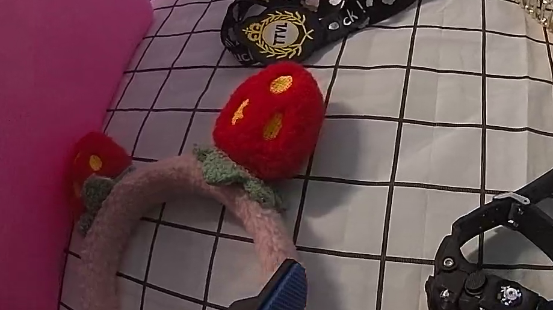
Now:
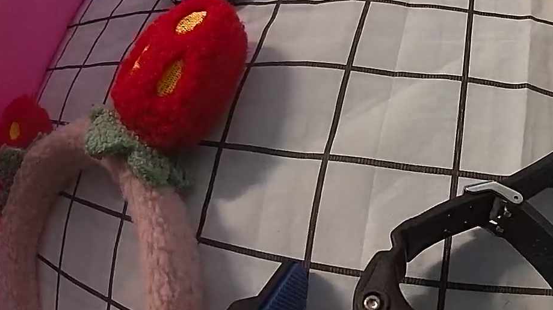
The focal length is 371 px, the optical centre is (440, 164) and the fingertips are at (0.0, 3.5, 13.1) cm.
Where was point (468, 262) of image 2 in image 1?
[495, 249]
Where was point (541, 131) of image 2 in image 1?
[539, 160]
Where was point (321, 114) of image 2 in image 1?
[385, 154]
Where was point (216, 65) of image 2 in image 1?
[309, 118]
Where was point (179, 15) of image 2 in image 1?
[269, 78]
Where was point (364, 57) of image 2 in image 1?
[411, 112]
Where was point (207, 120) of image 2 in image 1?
[302, 159]
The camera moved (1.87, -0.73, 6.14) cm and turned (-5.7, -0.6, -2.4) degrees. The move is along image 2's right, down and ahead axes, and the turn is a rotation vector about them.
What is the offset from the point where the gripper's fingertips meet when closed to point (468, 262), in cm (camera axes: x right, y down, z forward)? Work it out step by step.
Same point in image 1: (495, 249)
Lens distortion: small
Without the rotation = (495, 249) rotated by (5.7, 0.6, 2.4) degrees = (495, 213)
Shift in y = 213 - 262 = -49 px
Pixels from centre = 213 - 164 = 49 px
Depth = (focal length · move down - pixels from centre · move ahead) / shift = (371 · (-0.73) - 49 · 6.14) / (-49) = (-270.83 - 300.86) / (-49) = -571.69 / (-49) = 11.7 cm
Right of the camera = (x - centre x) · depth / focal length = (468 - 440) · 11.7 / 371 = 0.9 cm
Down from the camera = (y - centre y) · depth / focal length = (262 - 164) · 11.7 / 371 = 3.1 cm
Offset = (right, down, depth) - fingertips = (0.9, 3.1, 11.7) - (0.0, 3.5, 13.1) = (0.9, -0.4, -1.4) cm
Between the fingers? yes
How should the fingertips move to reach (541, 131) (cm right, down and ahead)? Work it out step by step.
Same point in image 1: (539, 160)
Lens distortion: small
Without the rotation = (539, 160) rotated by (5.7, 0.6, 2.4) degrees = (545, 127)
Shift in x = 545 - 541 = 4 px, too small to triangulate
Estimated depth ≈ 14.0 cm
Right of the camera = (x - centre x) · depth / focal length = (541 - 440) · 14.0 / 371 = 3.8 cm
Down from the camera = (y - centre y) · depth / focal length = (131 - 164) · 14.0 / 371 = -1.2 cm
Offset = (right, down, depth) - fingertips = (3.8, -1.2, 14.0) - (0.0, 3.5, 13.1) = (3.8, -4.7, 0.9) cm
Between the fingers? no
